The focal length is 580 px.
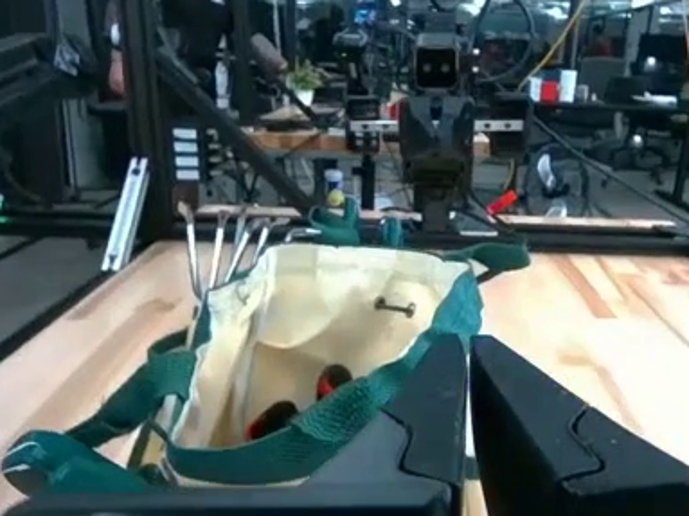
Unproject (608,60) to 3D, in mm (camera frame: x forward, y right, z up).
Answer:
(3898, 1853, 1391)

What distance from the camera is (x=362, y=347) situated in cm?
31.8

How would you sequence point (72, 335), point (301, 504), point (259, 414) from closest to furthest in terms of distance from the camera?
point (301, 504)
point (259, 414)
point (72, 335)

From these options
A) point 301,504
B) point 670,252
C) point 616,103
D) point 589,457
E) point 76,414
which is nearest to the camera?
point 301,504

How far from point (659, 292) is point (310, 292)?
1.567 ft

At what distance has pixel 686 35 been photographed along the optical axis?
12.346 feet

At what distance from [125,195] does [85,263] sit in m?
0.105

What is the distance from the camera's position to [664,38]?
3832 mm

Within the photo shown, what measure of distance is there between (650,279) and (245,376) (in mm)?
541

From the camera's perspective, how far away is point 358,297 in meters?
0.321

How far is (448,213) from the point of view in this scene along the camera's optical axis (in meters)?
0.759

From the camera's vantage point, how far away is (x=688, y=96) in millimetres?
3893

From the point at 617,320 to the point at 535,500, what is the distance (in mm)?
551

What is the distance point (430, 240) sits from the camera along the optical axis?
0.764 metres

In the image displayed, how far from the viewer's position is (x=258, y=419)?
0.315 m

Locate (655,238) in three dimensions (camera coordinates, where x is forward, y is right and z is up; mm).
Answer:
(765, 433, 28)

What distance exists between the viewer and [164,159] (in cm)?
77.6

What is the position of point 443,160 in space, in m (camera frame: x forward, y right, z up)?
(0.546, 0.094, 0.092)

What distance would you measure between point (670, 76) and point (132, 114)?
166.08 inches

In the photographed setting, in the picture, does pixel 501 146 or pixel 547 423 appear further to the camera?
pixel 501 146

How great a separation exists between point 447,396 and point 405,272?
238 mm

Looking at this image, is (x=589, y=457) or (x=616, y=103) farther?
(x=616, y=103)

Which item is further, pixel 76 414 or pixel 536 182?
pixel 536 182
